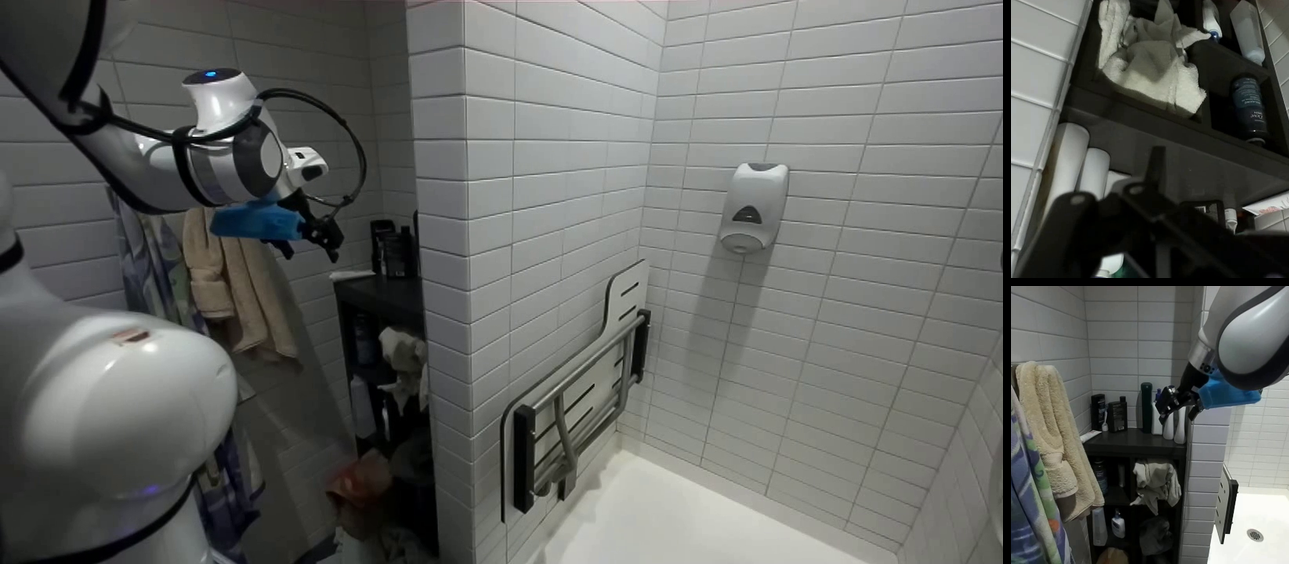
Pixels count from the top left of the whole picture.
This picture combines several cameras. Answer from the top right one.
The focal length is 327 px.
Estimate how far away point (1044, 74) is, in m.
0.375
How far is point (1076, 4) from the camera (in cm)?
47.2
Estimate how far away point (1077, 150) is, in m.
0.406
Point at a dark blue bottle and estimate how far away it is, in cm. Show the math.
Location: (1248, 105)
Edge pixels: (1234, 114), (1264, 108)
Span in the image = sqrt((1264 - 1234)^2 + (114 - 108)^2) = 31 px
Real span ≈ 6.9 cm
Depth = focal length * real span / span in the image = 327 * 6.9 / 31 = 72.8 cm
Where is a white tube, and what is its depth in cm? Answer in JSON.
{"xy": [1279, 200], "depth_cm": 58.4}
